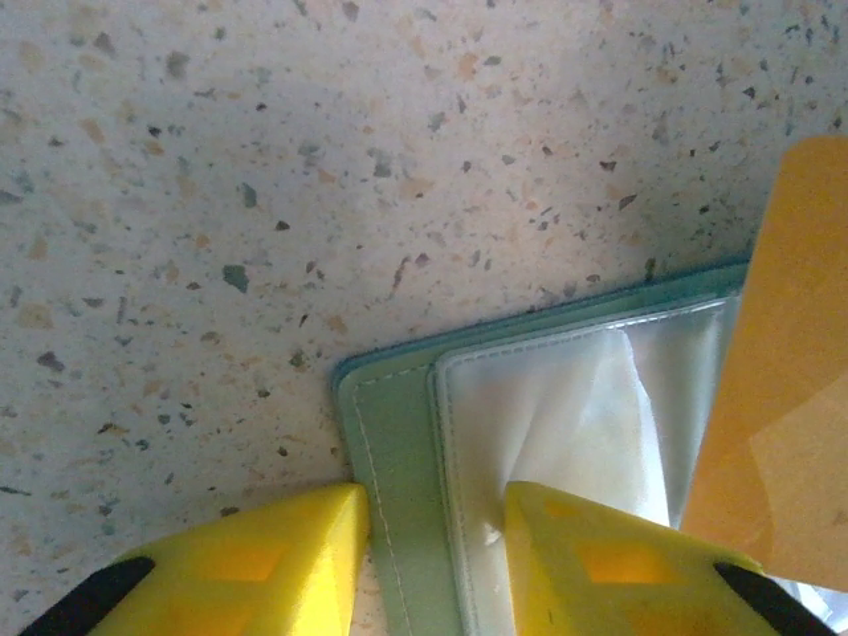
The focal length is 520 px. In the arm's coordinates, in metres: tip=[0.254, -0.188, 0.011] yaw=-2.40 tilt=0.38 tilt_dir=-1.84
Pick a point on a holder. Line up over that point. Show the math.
Holder: pixel (398, 451)
Going straight down, the gripper lands at: (426, 499)
Gap right in the picture ≈ -0.005 m
Gap up in the picture ≈ 0.010 m
Picture right, in the arm's axes = (cos(yaw), sin(yaw)) = (cos(-2.40), sin(-2.40)) = (-0.737, -0.675)
Picture up, in the arm's axes = (-sin(yaw), cos(yaw)) = (0.675, -0.737)
Move = gap right × picture right + gap up × picture up = -0.005 × (-0.737, -0.675) + 0.010 × (0.675, -0.737) = (0.010, -0.004) m
Target = tip + move = (0.254, -0.188) + (0.010, -0.004) = (0.264, -0.192) m
Distance to move = √(0.010² + (-0.004)²) = 0.011 m
Lined up before moving (within 0.02 m)? 0.011 < 0.02, so yes
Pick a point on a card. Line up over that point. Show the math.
Card: pixel (782, 371)
Going straight down, the gripper lands at: (426, 499)
Gap right in the picture ≈ 0.049 m
Gap up in the picture ≈ 0.028 m
Picture right, in the arm's axes = (cos(yaw), sin(yaw)) = (cos(-2.40), sin(-2.40)) = (-0.737, -0.675)
Picture up, in the arm's axes = (-sin(yaw), cos(yaw)) = (0.675, -0.737)
Move = gap right × picture right + gap up × picture up = 0.049 × (-0.737, -0.675) + 0.028 × (0.675, -0.737) = (-0.017, -0.054) m
Target = tip + move = (0.254, -0.188) + (-0.017, -0.054) = (0.237, -0.242) m
Distance to move = √((-0.017)² + (-0.054)²) = 0.057 m
Lined up before moving (within 0.02 m)? 0.057 ≥ 0.02, so no
